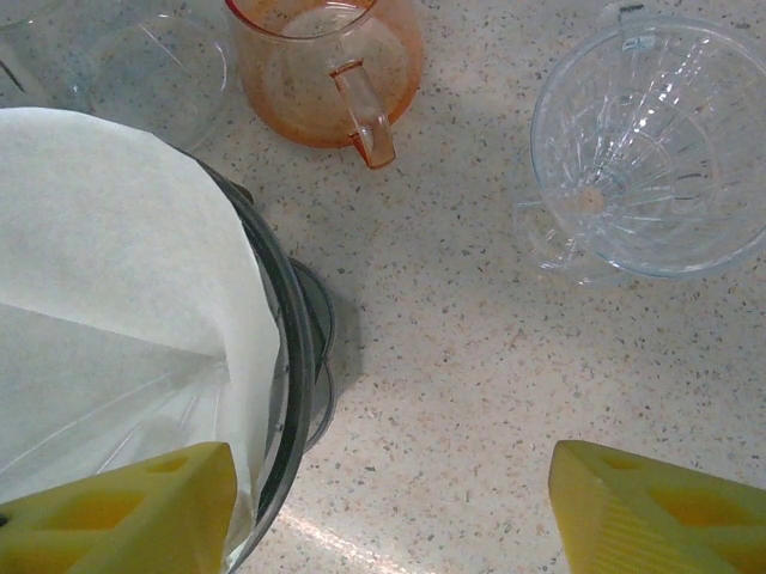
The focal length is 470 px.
from the fingertips, is the filter at pixel (108, 263) under 0.04 m away
Answer yes or no.

no

